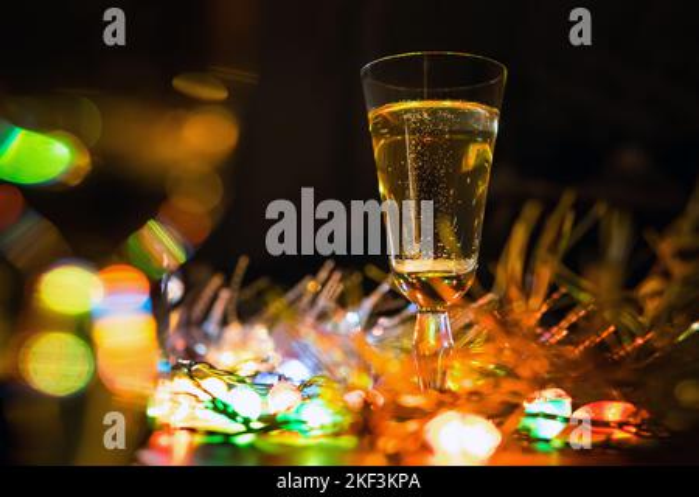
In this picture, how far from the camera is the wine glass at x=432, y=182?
425 millimetres, roughly.
